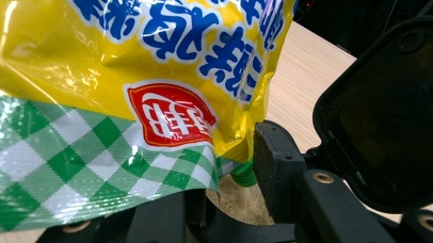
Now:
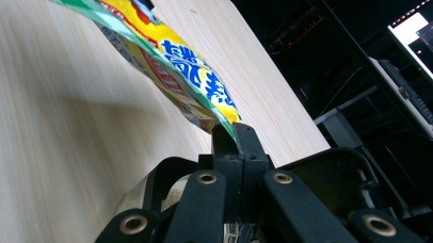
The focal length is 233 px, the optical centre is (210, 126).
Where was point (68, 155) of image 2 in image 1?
hidden
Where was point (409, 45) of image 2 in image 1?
out of view
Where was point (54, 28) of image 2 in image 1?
hidden
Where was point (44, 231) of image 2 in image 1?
hidden
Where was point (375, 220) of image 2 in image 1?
on the gripper
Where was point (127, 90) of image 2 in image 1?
hidden
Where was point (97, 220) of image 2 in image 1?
hidden
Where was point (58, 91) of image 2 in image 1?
hidden
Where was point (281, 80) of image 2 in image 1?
[307, 32]
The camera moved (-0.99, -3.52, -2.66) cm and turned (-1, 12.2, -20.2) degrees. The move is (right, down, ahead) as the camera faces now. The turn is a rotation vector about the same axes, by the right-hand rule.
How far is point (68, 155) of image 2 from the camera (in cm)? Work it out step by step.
Same point in image 1: hidden, so can't triangulate
Depth ≈ 19.4 cm
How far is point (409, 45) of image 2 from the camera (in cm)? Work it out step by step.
Same point in image 1: out of view, so can't triangulate
Depth ≈ 130.3 cm
